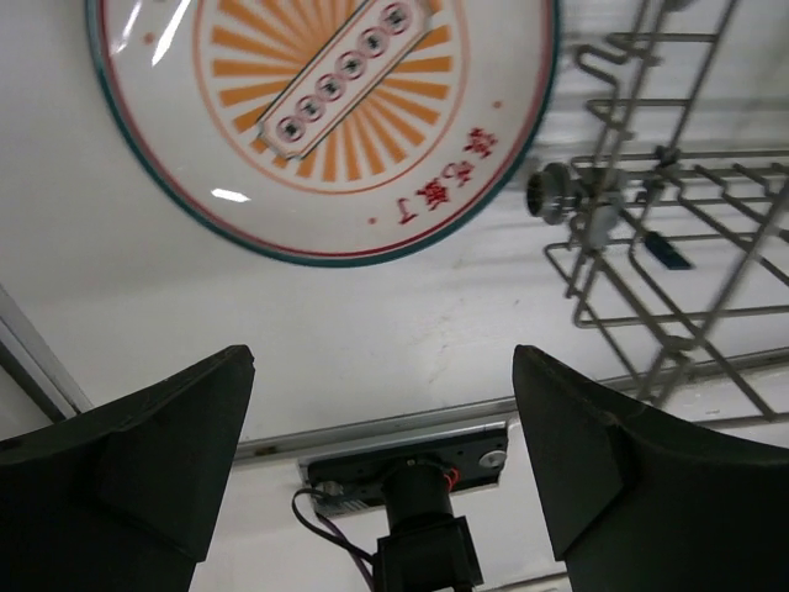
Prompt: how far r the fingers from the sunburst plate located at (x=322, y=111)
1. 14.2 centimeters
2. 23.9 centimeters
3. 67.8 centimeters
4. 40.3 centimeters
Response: 1

